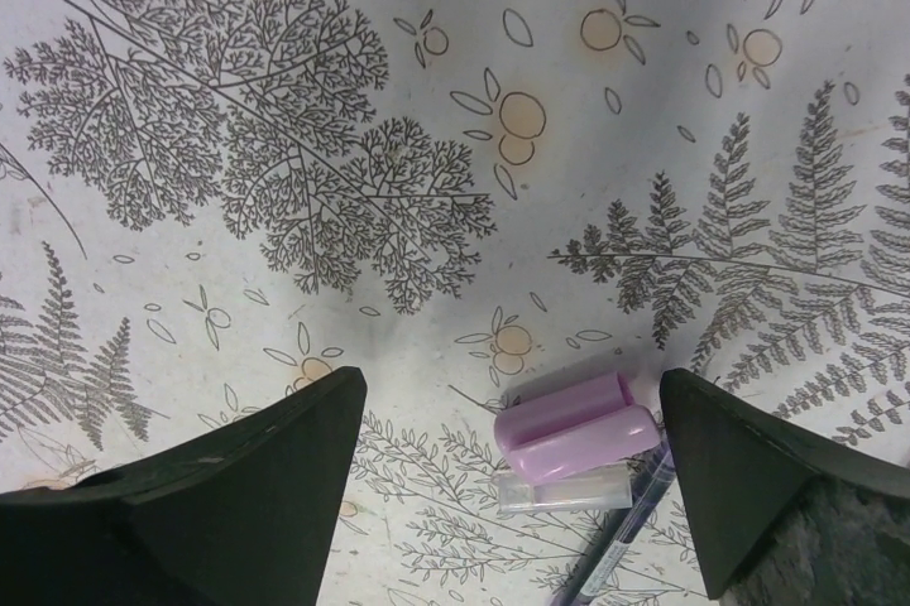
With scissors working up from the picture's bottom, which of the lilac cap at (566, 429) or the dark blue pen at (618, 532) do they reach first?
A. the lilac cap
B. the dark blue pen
B. the dark blue pen
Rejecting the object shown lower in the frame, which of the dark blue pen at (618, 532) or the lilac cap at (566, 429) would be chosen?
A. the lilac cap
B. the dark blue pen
A. the lilac cap
